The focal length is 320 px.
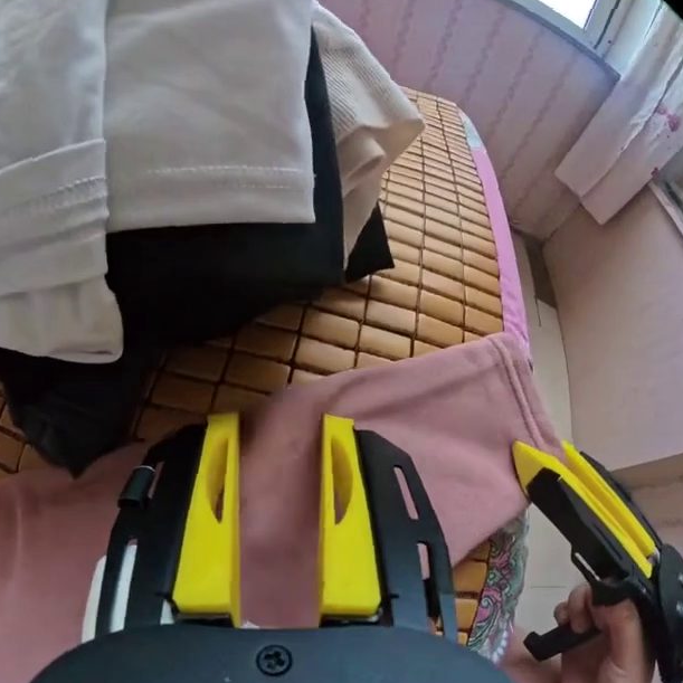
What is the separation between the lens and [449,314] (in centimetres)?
26.7

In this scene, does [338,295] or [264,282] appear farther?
[338,295]

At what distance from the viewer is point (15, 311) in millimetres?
77

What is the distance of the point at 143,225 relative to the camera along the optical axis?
0.099 metres

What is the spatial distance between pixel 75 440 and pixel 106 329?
9.4 cm

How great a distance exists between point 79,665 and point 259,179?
15.5 cm

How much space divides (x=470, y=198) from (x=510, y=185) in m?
1.280

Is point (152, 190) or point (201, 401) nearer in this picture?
point (152, 190)

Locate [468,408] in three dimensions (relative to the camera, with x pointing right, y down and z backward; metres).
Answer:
(0.091, 0.043, -0.212)

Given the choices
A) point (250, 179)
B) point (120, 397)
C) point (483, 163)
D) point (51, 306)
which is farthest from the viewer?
point (483, 163)

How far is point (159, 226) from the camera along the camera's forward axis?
10.2 cm

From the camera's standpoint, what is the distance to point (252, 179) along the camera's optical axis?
0.117 meters

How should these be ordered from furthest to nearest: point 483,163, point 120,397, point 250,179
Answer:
1. point 483,163
2. point 120,397
3. point 250,179

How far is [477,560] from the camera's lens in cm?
17.2

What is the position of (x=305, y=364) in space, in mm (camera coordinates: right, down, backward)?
(-24, 16, -212)

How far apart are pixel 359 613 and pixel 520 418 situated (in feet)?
0.691

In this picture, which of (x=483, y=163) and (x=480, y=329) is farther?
(x=483, y=163)

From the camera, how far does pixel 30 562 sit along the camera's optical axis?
9.8 centimetres

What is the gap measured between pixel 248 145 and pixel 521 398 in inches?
9.17

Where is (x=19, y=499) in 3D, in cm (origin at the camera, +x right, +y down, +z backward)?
(-21.3, 9.3, -11.8)

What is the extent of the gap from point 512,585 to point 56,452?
0.335m

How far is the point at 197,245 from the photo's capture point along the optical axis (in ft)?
0.375

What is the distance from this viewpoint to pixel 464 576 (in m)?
0.164
